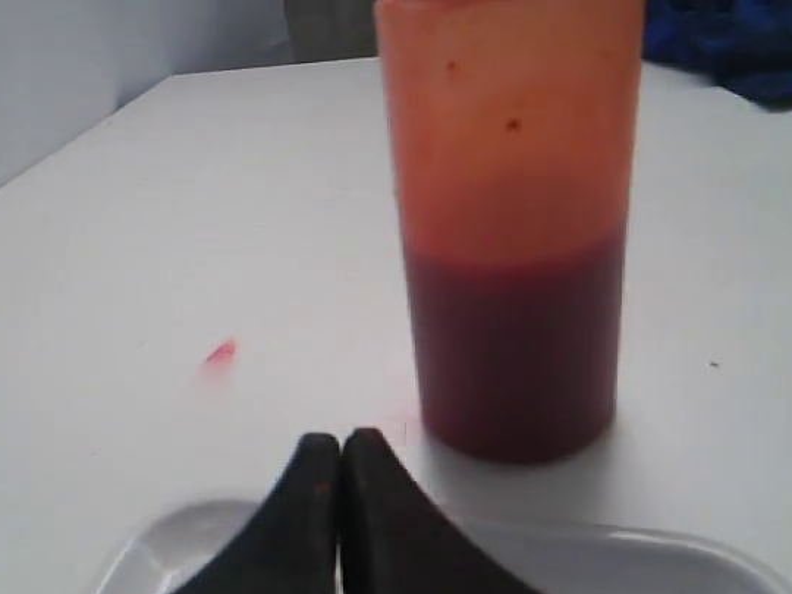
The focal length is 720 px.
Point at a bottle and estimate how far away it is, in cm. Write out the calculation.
Location: (512, 220)
Edge pixels: (401, 231), (625, 231)
Size in pixels = 625 - 401 = 224 px
Actual size ≈ 6.4 cm
Depth = focal length × actual size / size in pixels = 720 × 6.4 / 224 = 20.6 cm
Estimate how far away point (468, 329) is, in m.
0.22
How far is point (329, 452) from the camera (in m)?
0.12
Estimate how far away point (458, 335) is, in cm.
22.1
